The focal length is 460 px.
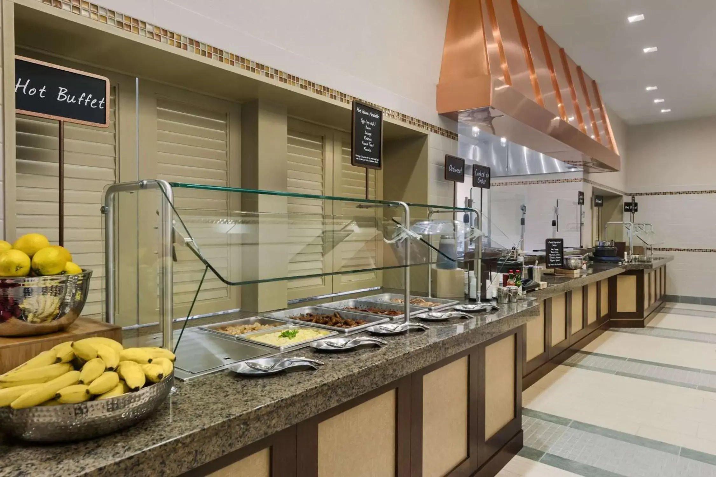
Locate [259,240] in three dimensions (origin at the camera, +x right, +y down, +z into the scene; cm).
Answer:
(-36, 1, 170)

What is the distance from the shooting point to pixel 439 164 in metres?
4.41

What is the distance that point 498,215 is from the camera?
7.44m

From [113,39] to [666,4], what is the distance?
17.7ft

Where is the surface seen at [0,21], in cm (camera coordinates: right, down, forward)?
(-134, -81, 173)

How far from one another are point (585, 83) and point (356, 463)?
7176mm

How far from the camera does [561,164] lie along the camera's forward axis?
719 centimetres

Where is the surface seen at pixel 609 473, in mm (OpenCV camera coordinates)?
(1439, 1343, 2637)

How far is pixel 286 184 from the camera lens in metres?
3.30

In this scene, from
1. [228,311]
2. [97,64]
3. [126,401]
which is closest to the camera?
[126,401]

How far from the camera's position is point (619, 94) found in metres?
8.04

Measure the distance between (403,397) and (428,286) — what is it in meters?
1.61

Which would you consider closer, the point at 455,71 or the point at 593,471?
the point at 593,471

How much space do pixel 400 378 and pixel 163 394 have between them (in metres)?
0.95

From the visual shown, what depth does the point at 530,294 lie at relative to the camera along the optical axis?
158 inches

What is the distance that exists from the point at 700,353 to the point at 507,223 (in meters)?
3.03

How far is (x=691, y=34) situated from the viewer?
557cm

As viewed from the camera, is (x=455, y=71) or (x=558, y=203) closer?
(x=455, y=71)

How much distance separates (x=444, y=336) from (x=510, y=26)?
4.06m

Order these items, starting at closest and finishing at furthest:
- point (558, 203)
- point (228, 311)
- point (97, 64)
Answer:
point (97, 64)
point (228, 311)
point (558, 203)

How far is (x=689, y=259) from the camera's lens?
9.52m

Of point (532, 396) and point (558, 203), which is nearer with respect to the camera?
point (532, 396)

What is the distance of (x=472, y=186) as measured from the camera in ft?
16.4
